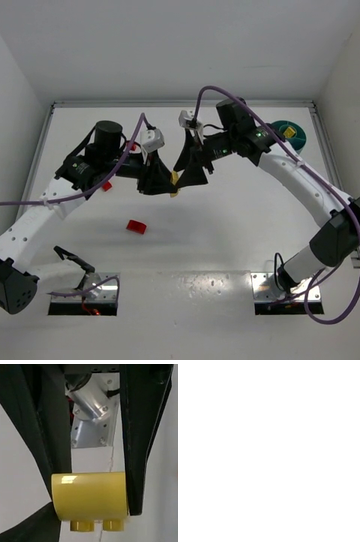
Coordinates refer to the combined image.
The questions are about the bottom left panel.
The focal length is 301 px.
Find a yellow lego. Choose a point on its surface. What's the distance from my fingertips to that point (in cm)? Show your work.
Where the fingertips would meet: at (122, 510), depth ≈ 14.9 cm
Yellow lego: at (90, 497), depth ≈ 12.9 cm
Ahead = object depth - fingertip depth = 12.9 - 14.9 = -2.0 cm
Right of the fingertips ≈ -1.3 cm
Down from the fingertips ≈ -0.8 cm
Distance = sqrt(ahead^2 + right^2 + down^2) = sqrt((-2.0)^2 + (-1.3)^2 + (-0.8)^2) = 2.5 cm
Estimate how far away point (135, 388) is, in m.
0.112
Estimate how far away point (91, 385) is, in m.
0.507
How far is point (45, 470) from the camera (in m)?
0.137
